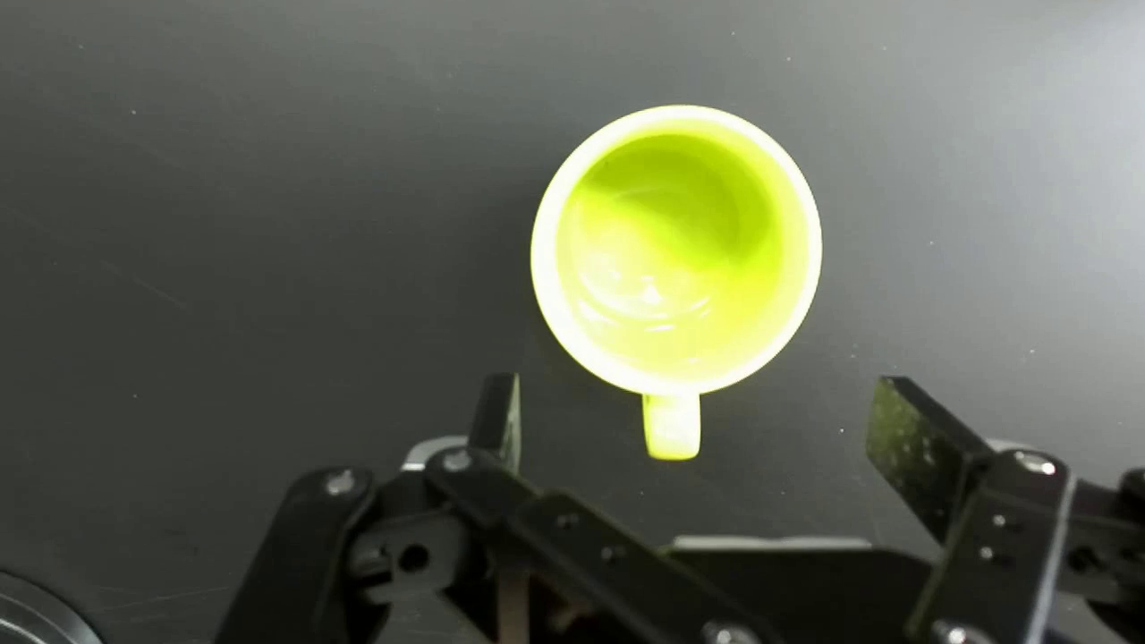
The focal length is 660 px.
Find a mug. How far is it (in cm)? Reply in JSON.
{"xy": [677, 251], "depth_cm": 28.7}
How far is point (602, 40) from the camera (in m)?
0.273
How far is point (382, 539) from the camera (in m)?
0.109
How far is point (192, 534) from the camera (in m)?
0.330
